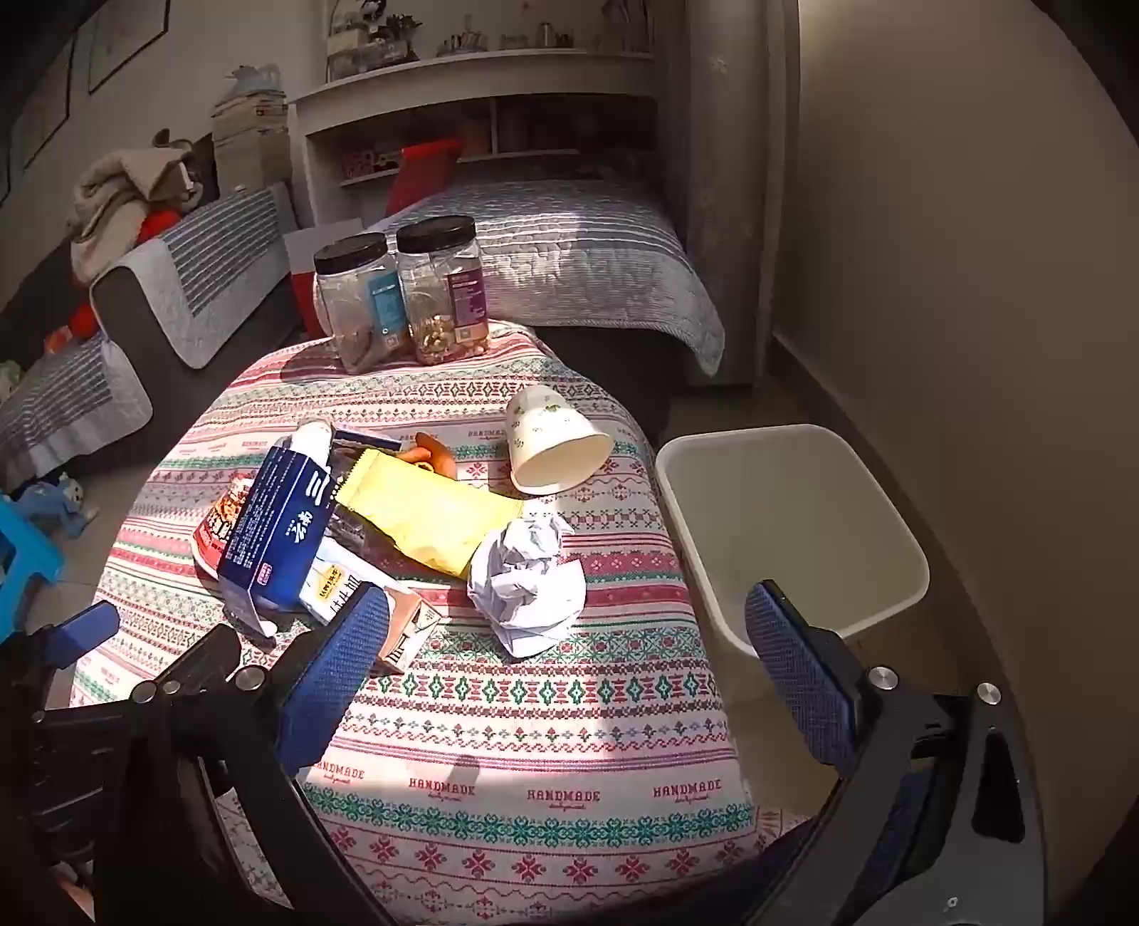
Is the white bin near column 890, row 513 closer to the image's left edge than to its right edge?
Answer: no
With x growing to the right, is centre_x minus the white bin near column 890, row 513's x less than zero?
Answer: yes
